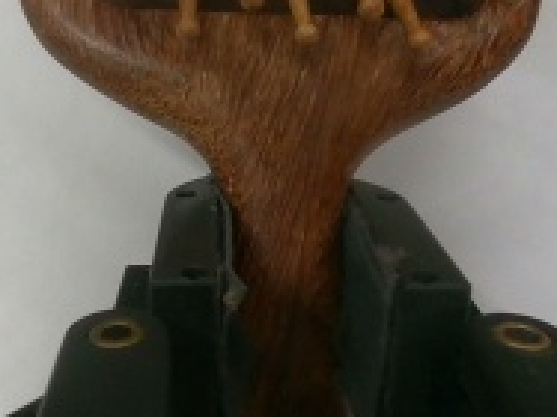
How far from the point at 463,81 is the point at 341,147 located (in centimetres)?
1.9

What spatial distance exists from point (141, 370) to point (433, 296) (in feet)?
0.101

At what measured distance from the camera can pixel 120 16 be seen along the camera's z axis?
7.5 cm

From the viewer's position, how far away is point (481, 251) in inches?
6.27

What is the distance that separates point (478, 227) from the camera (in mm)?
162

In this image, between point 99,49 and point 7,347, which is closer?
point 99,49

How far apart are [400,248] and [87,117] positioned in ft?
0.396

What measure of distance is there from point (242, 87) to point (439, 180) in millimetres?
102

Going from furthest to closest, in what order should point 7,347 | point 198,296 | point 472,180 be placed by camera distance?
point 472,180 > point 7,347 > point 198,296

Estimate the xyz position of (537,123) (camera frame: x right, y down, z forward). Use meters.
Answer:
(0.067, -0.022, 0.176)

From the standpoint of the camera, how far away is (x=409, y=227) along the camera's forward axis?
0.081 meters

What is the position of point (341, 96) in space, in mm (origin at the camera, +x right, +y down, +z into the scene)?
(7, -13, 79)

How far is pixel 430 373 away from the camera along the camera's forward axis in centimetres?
7.1

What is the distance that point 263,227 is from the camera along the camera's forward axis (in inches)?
3.17

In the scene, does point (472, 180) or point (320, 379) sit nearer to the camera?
point (320, 379)

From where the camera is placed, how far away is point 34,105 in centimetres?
17.4

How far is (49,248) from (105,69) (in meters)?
0.091

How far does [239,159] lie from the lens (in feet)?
0.256

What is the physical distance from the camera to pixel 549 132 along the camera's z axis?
0.175 metres

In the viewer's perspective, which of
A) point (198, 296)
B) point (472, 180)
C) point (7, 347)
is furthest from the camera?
point (472, 180)

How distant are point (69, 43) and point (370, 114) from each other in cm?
3.7

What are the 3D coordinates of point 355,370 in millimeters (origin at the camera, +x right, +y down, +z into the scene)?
(9, 19, 78)

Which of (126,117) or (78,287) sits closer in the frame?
(78,287)
